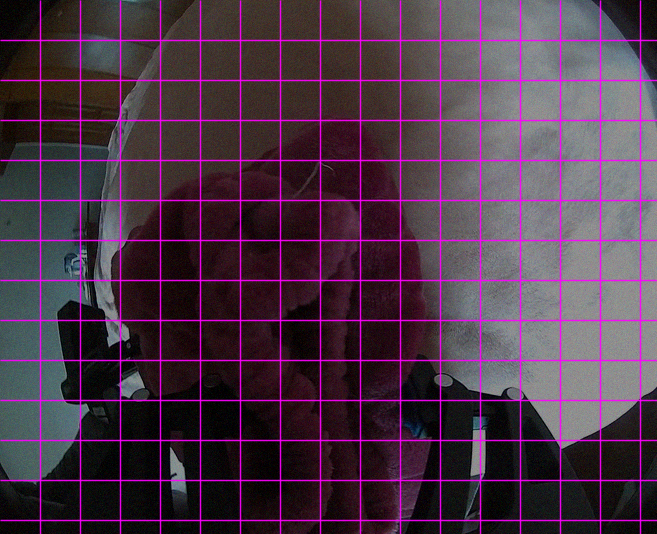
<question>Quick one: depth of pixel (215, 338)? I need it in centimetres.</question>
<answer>6.5</answer>
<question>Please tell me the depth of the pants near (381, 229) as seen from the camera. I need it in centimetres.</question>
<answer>8.5</answer>
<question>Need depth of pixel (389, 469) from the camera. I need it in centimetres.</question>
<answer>8.1</answer>
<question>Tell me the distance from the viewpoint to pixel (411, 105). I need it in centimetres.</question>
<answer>9.3</answer>
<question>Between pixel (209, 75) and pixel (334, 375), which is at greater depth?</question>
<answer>pixel (209, 75)</answer>
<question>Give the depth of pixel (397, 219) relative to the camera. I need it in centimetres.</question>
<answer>8.5</answer>
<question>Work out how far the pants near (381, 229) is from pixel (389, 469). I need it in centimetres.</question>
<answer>10.0</answer>
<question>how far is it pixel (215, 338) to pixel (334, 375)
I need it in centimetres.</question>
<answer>4.0</answer>
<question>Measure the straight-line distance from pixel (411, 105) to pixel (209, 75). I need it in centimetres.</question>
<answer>19.6</answer>
